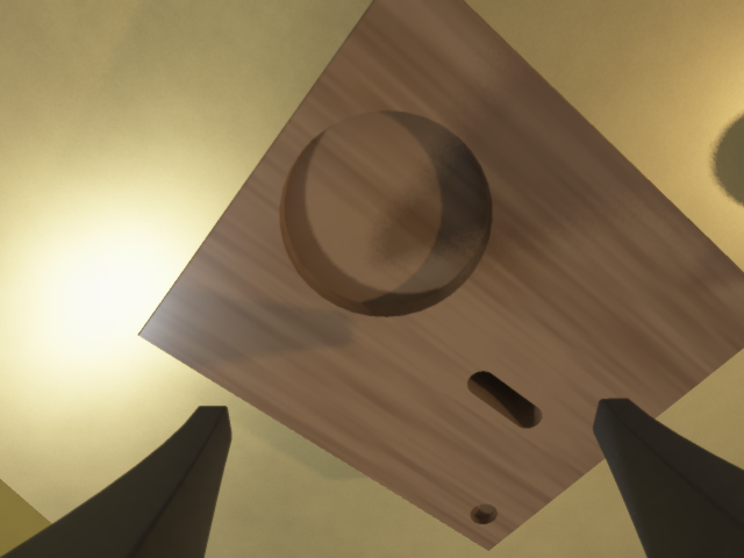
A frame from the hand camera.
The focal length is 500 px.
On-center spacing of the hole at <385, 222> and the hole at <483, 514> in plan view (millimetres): 108
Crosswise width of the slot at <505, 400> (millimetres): 9
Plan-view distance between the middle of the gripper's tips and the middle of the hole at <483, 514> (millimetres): 74
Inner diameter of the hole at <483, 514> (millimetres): 9
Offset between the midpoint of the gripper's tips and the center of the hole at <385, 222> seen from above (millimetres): 34
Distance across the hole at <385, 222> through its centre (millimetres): 55
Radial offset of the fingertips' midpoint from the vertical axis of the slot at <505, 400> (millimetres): 38
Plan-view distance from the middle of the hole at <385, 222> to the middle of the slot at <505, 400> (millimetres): 67
